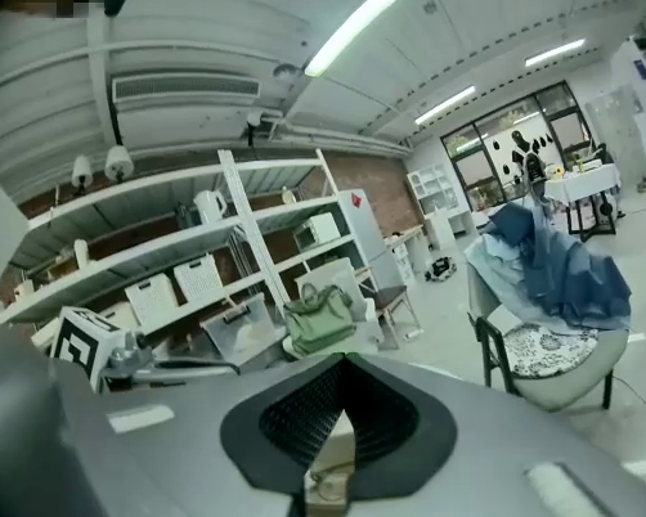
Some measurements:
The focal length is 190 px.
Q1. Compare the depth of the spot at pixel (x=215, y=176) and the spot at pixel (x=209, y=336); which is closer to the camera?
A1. the spot at pixel (x=209, y=336)

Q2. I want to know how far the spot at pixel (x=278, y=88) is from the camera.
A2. 5.9 feet

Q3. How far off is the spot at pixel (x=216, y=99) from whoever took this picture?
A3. 4.6 feet

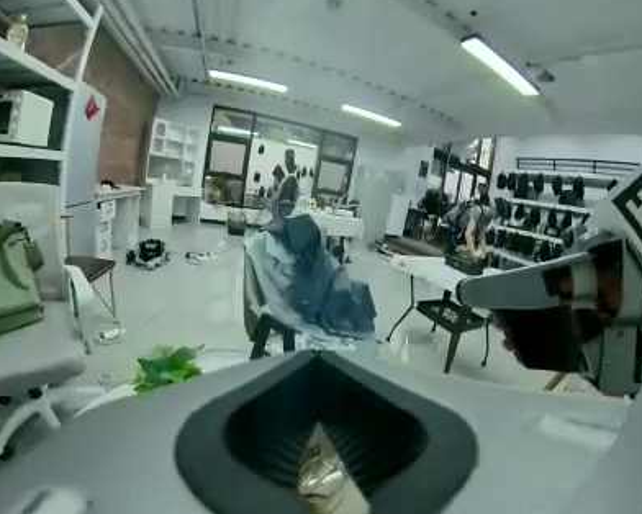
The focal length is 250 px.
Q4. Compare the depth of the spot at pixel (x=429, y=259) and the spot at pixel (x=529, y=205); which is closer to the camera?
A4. the spot at pixel (x=429, y=259)

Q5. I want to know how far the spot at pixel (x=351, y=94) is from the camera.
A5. 11.7 feet

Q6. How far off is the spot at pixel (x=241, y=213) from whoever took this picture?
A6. 13.3 feet

